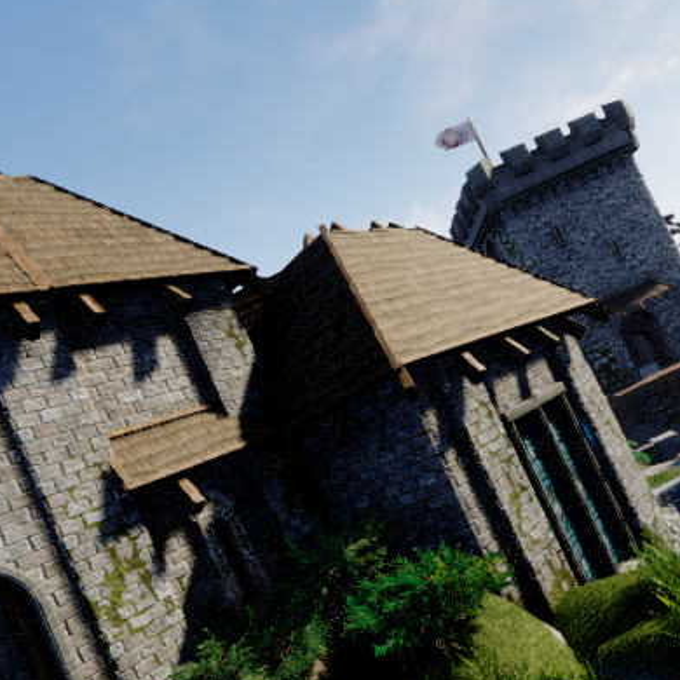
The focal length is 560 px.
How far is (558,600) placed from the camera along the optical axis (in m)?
7.78

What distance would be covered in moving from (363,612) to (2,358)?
574 centimetres

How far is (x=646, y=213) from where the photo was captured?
3595 cm

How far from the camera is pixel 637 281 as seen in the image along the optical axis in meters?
35.3

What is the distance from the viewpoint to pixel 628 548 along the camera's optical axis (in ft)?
32.5

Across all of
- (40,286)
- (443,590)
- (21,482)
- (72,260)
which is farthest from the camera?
(72,260)

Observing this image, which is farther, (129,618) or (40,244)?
(40,244)

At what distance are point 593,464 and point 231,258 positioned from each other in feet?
25.9

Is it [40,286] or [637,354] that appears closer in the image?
[40,286]

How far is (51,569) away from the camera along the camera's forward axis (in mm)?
7185

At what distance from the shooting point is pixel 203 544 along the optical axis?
329 inches

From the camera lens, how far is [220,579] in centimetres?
823

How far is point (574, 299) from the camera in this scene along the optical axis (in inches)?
472

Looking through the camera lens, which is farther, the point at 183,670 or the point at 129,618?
the point at 129,618

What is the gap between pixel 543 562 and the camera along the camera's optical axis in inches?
312

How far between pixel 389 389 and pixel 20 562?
5192 millimetres

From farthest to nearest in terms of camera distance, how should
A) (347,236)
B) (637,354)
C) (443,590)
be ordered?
(637,354) → (347,236) → (443,590)

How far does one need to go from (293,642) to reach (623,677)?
394 cm

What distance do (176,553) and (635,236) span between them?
36634mm

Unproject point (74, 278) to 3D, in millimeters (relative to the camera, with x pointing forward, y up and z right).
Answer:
(8786, 834, -3808)

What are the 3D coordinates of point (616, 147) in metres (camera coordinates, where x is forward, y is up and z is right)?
(36.33, 12.53, 18.34)

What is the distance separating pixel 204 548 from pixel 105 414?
2.45 metres

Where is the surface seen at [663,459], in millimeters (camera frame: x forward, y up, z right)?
(22001, -5120, 13841)
